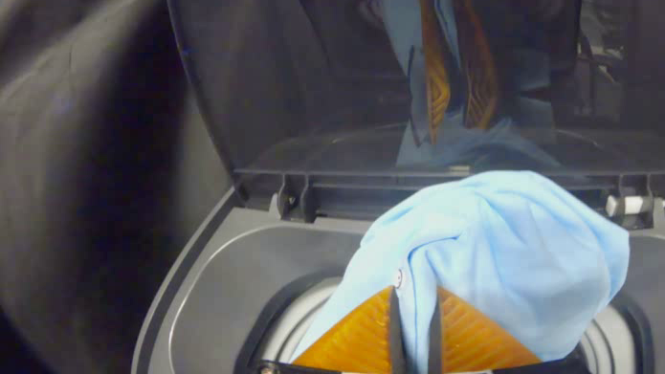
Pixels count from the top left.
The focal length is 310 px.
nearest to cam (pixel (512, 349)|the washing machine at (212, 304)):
Pixel (512, 349)
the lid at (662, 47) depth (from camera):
0.068m
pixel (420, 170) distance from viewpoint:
0.170m
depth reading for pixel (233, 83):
0.187m
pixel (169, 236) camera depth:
0.350m
